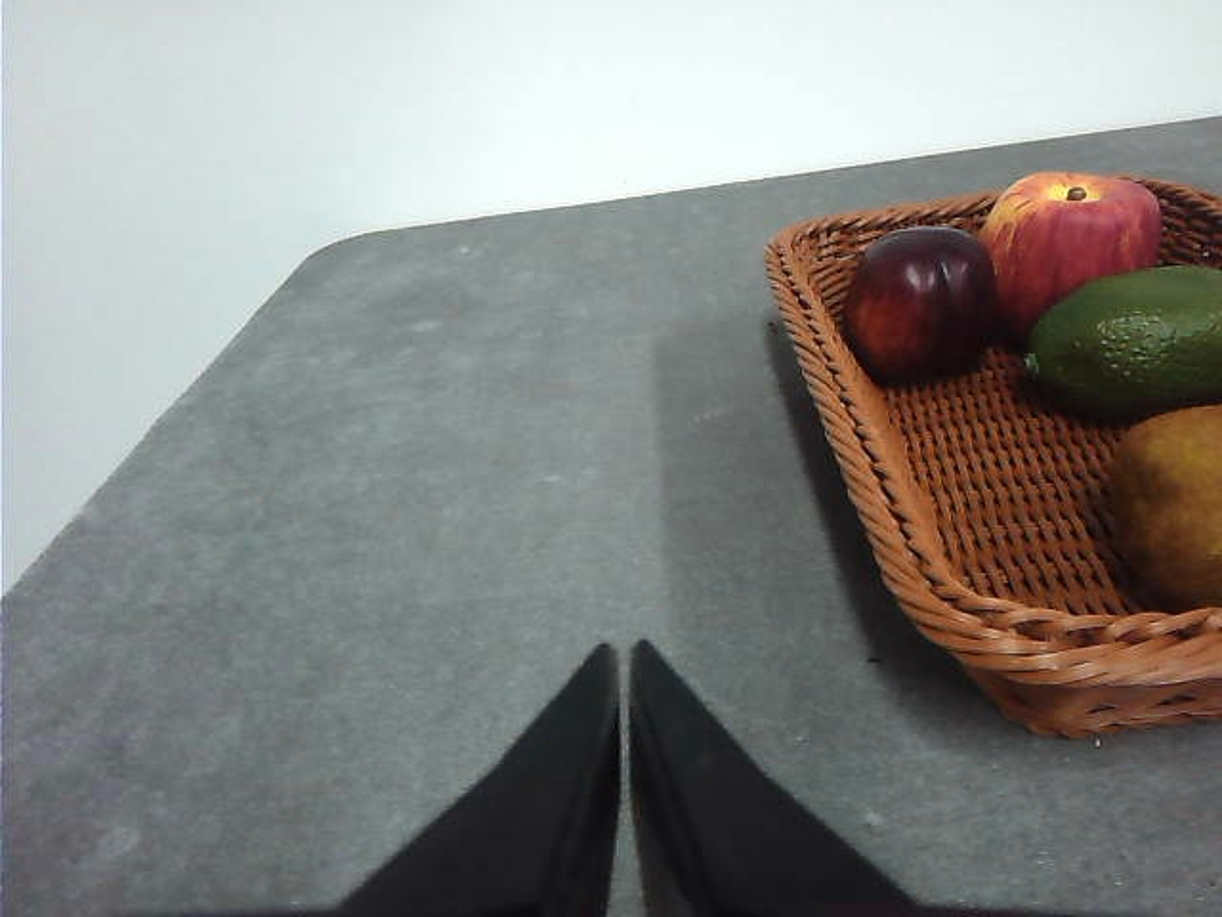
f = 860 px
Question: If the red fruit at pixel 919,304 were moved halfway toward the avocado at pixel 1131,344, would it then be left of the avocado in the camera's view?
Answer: yes

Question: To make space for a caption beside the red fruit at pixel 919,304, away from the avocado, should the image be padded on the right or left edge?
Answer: left

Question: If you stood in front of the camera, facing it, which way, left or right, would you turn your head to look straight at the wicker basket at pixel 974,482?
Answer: left

